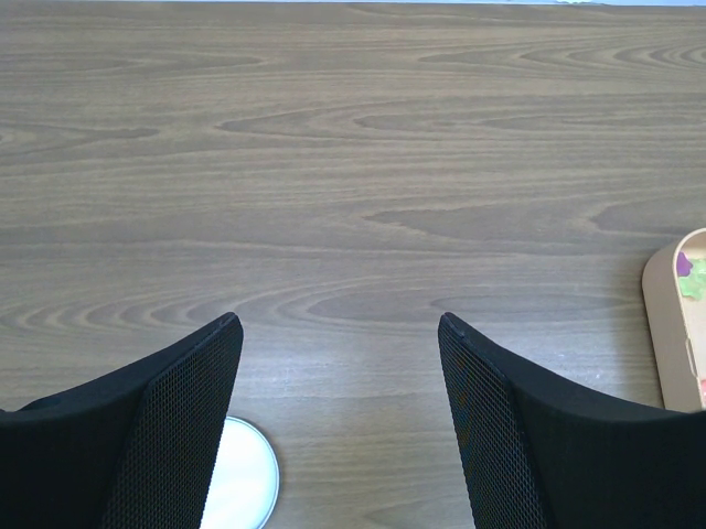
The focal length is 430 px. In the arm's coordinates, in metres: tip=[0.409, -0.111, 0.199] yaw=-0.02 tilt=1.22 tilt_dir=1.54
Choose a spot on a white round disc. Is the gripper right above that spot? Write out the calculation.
White round disc: pixel (244, 489)
Where the gripper would land: (340, 376)
Offset right in the picture ≈ -0.064 m
Offset up in the picture ≈ -0.076 m
Picture right, in the arm's axes = (cos(yaw), sin(yaw)) = (cos(-0.02), sin(-0.02)) = (1.000, -0.020)
Picture up, in the arm's axes = (-sin(yaw), cos(yaw)) = (0.020, 1.000)
Move = offset right × picture right + offset up × picture up = -0.064 × (1.000, -0.020) + (-0.076) × (0.020, 1.000) = (-0.066, -0.075) m
Target = tip + move = (0.409, -0.111) + (-0.066, -0.075) = (0.343, -0.186) m
Length of the move = √((-0.066)² + (-0.075)²) = 0.100 m
Lined up (within 0.02 m)? 0.100 ≥ 0.02, so no
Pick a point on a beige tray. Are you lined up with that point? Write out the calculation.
Beige tray: pixel (677, 316)
Where the gripper would land: (340, 376)
Offset right in the picture ≈ 0.234 m
Offset up in the picture ≈ 0.036 m
Picture right, in the arm's axes = (cos(yaw), sin(yaw)) = (cos(-0.02), sin(-0.02)) = (1.000, -0.020)
Picture up, in the arm's axes = (-sin(yaw), cos(yaw)) = (0.020, 1.000)
Move = offset right × picture right + offset up × picture up = 0.234 × (1.000, -0.020) + 0.036 × (0.020, 1.000) = (0.235, 0.031) m
Target = tip + move = (0.409, -0.111) + (0.235, 0.031) = (0.644, -0.080) m
Length of the move = √(0.235² + 0.031²) = 0.237 m
Lined up (within 0.02 m)? 0.237 ≥ 0.02, so no
